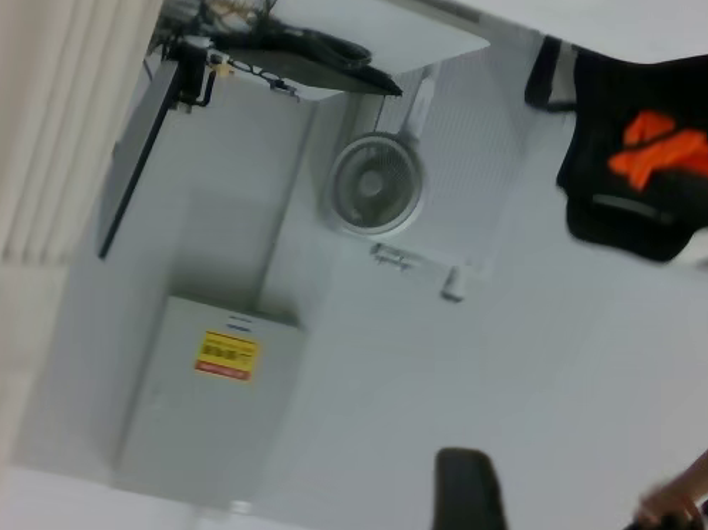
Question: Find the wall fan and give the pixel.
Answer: (374, 184)

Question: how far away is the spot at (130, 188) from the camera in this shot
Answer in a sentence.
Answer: The spot at (130, 188) appears at a camera distance of 1.60 m.

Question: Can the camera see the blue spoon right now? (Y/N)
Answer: N.

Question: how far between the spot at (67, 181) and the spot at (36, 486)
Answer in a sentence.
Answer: Measured point to point, the spot at (67, 181) and the spot at (36, 486) are 2.47 m apart.

